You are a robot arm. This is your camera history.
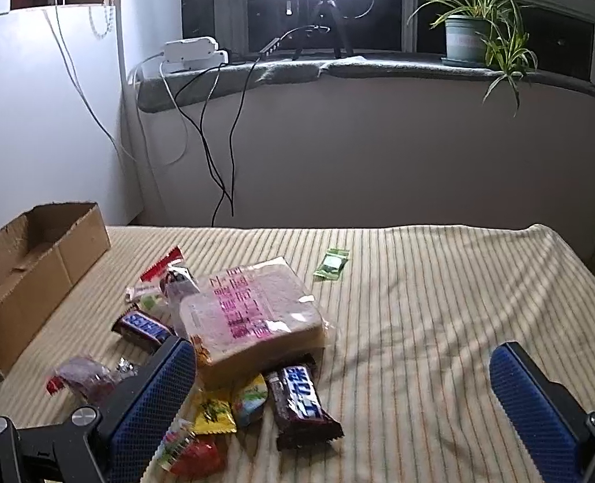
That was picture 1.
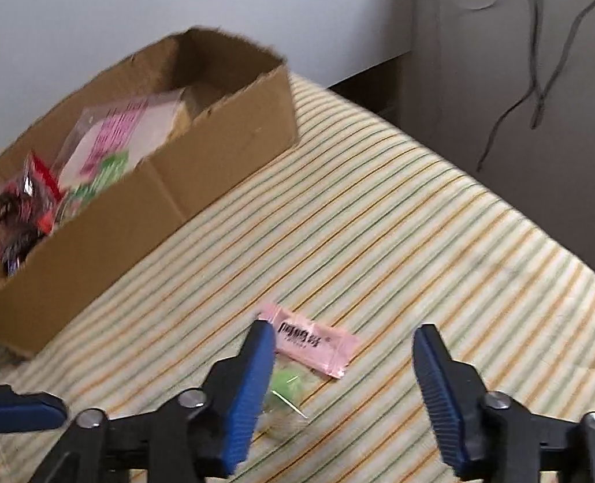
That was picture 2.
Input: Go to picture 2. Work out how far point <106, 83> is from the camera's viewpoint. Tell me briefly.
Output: Roughly 26.4 cm from the viewpoint.
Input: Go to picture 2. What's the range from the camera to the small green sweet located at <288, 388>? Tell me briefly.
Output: 14.5 cm from the camera.
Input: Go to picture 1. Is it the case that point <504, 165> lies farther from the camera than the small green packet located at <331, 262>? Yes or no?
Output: Yes.
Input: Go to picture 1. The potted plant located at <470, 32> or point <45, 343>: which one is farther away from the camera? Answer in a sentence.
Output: The farther one is the potted plant located at <470, 32>.
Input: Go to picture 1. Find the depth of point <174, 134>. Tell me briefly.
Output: Somewhere near 73.6 cm.
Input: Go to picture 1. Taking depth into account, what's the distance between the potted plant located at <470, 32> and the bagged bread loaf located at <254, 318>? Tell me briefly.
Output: 66.8 cm or so.
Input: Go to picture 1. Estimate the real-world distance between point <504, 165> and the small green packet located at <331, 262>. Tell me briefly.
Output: roughly 50.1 cm
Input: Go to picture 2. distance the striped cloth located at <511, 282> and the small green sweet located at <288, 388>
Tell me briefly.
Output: Around 12.1 cm, point to point.
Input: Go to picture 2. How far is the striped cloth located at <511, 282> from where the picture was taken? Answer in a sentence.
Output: It's 15.7 cm away.
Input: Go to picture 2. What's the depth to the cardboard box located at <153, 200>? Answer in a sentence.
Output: It's roughly 18.6 cm from the lens.
